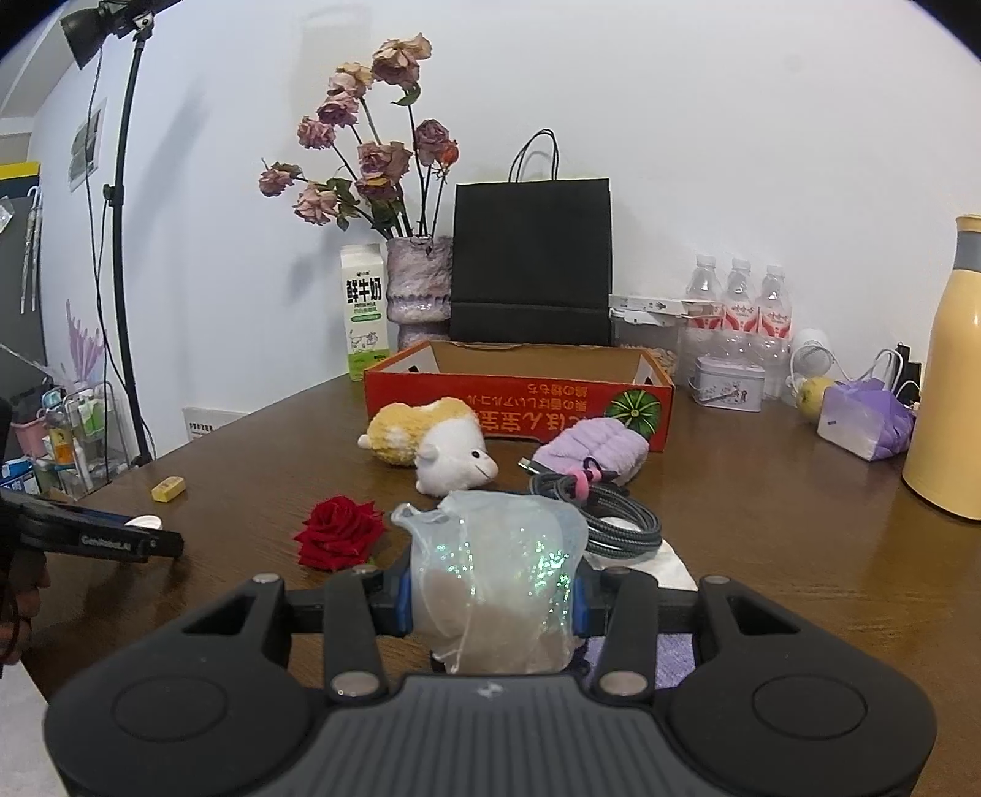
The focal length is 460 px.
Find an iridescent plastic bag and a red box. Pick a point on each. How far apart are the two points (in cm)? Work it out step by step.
Iridescent plastic bag: at (495, 560), depth: about 11.0 cm
Red box: at (533, 391), depth: about 44.9 cm
Difference in the image plane: about 8.9 cm
Depth difference = 44.9 - 11.0 = 33.9 cm
Straight-line distance = sqrt(difference in the image plane^2 + depth difference^2) = sqrt(8.9^2 + 33.9^2) = 35.0 cm
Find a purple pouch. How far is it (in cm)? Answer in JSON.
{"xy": [863, 419], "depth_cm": 41.9}
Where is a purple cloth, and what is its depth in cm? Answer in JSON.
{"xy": [607, 441], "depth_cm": 36.5}
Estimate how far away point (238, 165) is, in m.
0.86
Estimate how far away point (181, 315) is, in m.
1.08
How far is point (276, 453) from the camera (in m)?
0.45
